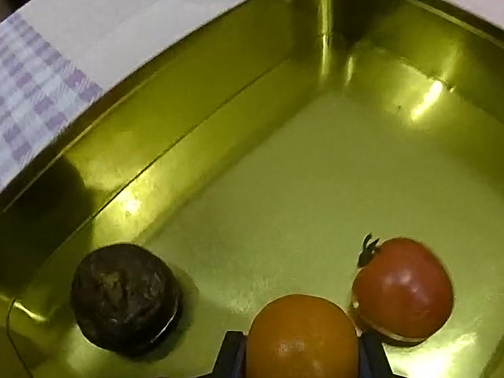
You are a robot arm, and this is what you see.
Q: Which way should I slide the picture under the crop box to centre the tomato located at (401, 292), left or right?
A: left
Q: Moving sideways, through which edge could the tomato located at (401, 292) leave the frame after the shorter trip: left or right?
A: right
